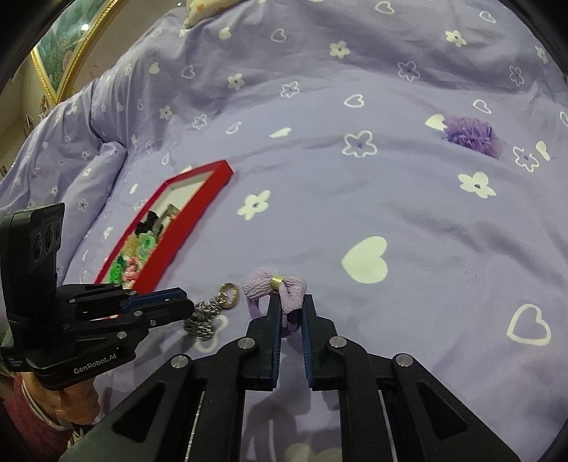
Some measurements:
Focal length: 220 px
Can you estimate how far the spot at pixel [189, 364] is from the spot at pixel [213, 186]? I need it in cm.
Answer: Approx. 27.1 cm
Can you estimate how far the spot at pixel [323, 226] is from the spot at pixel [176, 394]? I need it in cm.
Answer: Approx. 16.9 cm
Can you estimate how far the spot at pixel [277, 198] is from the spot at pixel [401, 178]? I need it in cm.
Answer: Approx. 13.3 cm
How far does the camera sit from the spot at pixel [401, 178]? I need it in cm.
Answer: Approx. 18.6 cm
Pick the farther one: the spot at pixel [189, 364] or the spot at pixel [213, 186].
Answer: The spot at pixel [213, 186]
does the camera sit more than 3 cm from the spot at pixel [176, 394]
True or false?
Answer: True
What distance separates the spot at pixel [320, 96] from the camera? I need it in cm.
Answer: Approx. 33.6 cm
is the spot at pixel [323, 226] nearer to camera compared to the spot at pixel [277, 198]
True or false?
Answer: True
